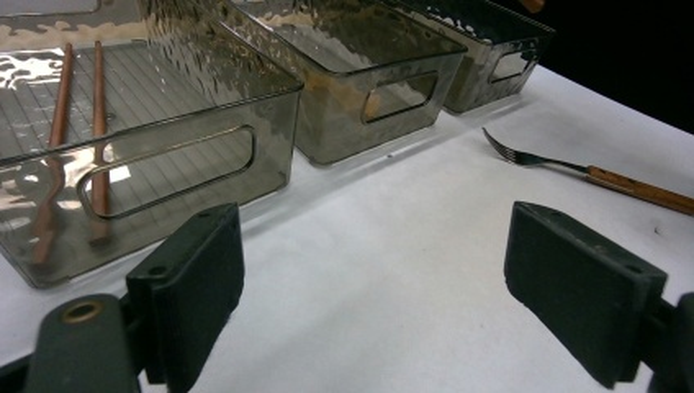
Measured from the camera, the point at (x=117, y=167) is 15.1 centimeters away.
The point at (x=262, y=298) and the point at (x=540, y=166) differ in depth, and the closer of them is the point at (x=262, y=298).
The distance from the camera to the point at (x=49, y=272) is 16.2 centimeters.
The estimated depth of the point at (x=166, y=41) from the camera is 33.0 centimeters.
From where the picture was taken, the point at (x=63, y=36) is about 32.3 centimeters away.
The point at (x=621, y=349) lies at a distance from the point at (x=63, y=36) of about 44.1 centimeters.
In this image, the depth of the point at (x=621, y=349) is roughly 6.6 centimeters.
